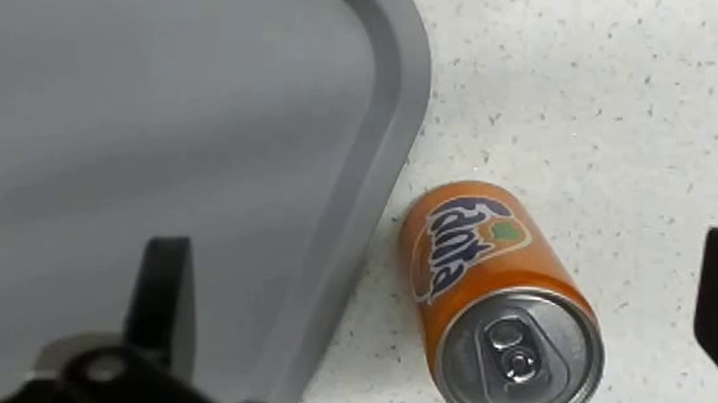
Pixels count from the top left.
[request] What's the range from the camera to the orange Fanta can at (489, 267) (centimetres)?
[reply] About 31.5 cm.
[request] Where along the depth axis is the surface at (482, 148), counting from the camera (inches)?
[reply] About 15.5 in.
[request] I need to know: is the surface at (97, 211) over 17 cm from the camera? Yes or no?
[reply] Yes.
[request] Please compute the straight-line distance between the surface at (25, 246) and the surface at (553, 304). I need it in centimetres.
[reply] About 22.2 cm.
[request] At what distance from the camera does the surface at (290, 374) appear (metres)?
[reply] About 0.405 m.
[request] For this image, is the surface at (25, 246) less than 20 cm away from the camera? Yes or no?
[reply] No.
